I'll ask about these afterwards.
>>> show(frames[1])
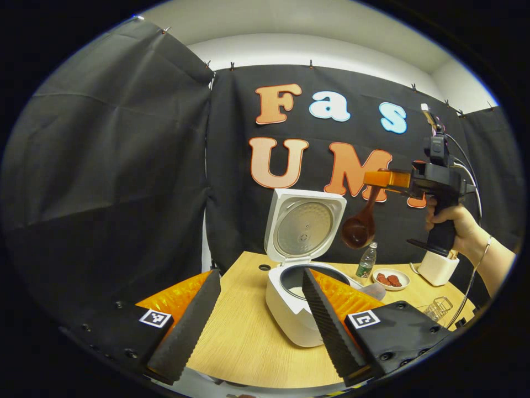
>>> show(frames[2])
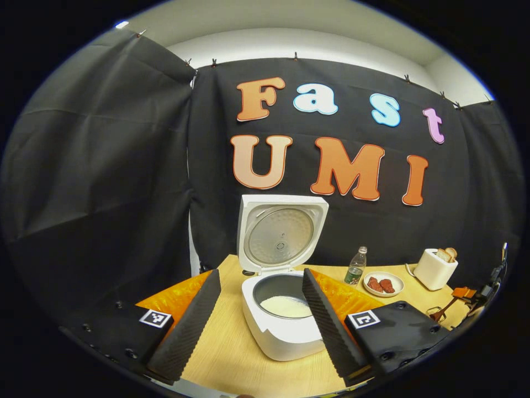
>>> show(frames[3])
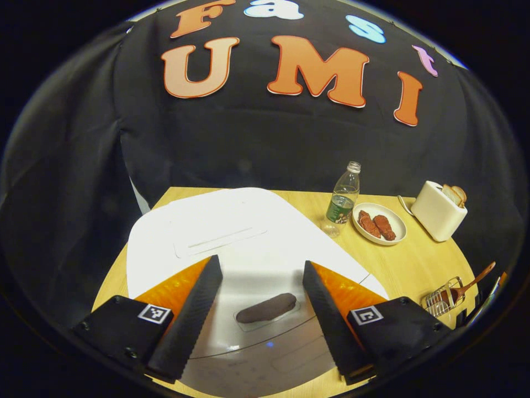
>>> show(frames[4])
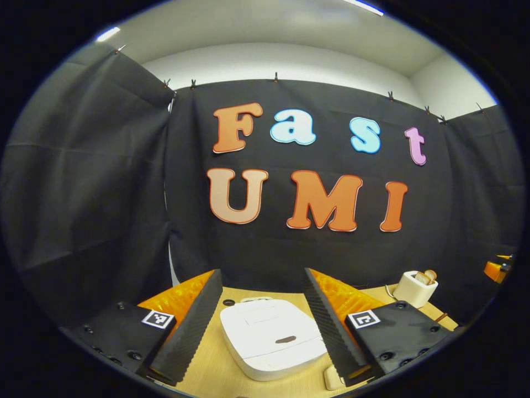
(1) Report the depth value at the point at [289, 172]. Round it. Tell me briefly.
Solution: The depth is 0.82 meters.
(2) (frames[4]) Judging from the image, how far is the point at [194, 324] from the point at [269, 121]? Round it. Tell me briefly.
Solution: Straight line: 0.93 meters.
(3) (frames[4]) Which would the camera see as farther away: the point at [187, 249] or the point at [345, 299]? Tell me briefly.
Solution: I'd go with the point at [187, 249].
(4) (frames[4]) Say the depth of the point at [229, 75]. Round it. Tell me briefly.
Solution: 0.86 meters from the camera.
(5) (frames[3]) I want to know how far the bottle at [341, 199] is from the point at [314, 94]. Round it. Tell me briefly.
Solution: 0.41 meters or so.
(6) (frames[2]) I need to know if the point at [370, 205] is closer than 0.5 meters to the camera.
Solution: No.
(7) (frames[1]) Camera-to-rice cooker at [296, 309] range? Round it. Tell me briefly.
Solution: About 0.30 meters from the camera.
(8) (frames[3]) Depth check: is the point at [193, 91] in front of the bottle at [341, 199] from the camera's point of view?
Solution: No.
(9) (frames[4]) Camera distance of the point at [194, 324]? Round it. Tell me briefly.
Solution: The camera is 0.07 meters from the point at [194, 324].
